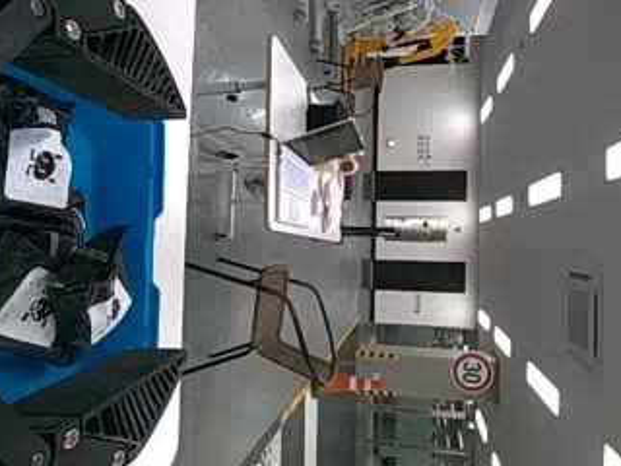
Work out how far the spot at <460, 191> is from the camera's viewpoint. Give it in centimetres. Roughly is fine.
The spot at <460, 191> sits about 869 centimetres away.
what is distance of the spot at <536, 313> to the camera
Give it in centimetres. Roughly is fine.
Estimated at 528 centimetres.
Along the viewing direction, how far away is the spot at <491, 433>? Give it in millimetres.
Looks like 7544 millimetres.
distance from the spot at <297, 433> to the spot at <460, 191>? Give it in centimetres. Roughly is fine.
Straight line: 626 centimetres.
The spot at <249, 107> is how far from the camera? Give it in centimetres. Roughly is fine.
Maybe 297 centimetres.
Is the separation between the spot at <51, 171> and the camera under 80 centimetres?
Yes.
